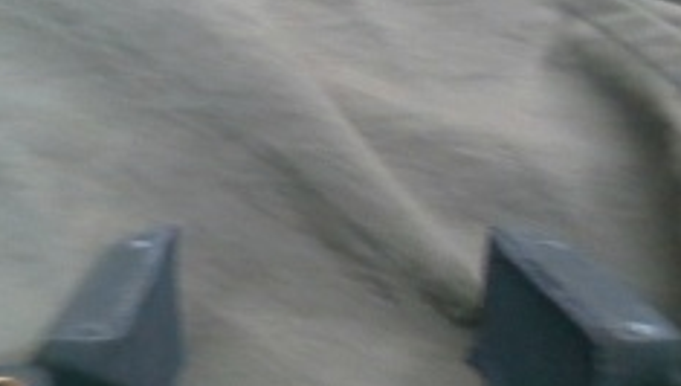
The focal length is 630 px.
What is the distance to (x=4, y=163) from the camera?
15.3 centimetres

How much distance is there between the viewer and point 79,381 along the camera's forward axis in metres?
0.07

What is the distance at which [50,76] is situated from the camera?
0.17 m

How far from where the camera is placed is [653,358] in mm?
71

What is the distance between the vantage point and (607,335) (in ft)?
0.24

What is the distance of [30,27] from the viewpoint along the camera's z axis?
6.72 inches

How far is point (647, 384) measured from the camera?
7.2 centimetres

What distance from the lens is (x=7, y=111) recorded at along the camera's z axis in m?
0.16
